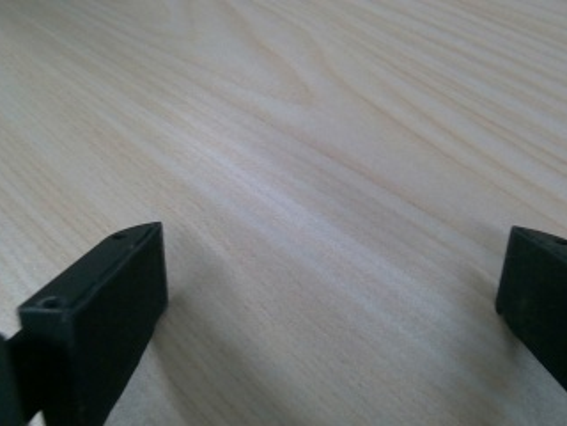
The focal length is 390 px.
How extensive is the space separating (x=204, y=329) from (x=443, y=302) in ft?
0.20

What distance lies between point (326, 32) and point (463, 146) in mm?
70

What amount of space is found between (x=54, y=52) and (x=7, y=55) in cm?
1.7

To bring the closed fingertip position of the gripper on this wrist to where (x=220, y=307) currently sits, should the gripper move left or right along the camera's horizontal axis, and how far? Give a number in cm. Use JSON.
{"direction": "left", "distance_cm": 2.8}

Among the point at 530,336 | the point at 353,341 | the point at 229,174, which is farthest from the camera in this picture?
the point at 229,174

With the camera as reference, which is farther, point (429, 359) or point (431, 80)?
point (431, 80)

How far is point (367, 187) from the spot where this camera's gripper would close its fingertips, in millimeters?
20

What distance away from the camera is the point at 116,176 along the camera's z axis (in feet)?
0.39

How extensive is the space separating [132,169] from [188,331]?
0.06m

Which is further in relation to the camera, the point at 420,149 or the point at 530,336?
the point at 420,149

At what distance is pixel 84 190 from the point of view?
0.387ft

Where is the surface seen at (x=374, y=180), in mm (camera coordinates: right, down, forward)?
(28, -10, 118)

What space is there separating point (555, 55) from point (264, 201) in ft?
0.41

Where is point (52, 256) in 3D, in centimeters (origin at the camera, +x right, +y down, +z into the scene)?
(-6.4, 1.2, 10.8)

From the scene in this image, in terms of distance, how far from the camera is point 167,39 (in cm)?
15.0

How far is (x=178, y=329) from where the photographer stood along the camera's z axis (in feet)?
0.32

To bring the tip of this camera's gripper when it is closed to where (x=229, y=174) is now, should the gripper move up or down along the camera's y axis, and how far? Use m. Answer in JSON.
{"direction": "up", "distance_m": 0.018}

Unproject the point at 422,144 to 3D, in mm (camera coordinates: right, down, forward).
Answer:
(45, -22, 124)

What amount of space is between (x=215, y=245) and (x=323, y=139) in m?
0.05

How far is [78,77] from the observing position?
0.463 feet

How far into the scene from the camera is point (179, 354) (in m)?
0.10

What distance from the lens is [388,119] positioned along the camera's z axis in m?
0.13

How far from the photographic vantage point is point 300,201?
0.12 meters

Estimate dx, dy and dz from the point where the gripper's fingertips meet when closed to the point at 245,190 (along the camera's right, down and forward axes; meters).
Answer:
(-0.023, -0.013, 0.005)

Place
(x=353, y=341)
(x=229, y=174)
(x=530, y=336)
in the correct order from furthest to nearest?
(x=229, y=174)
(x=353, y=341)
(x=530, y=336)

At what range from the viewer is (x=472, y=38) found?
14.8cm

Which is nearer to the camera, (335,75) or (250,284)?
(250,284)
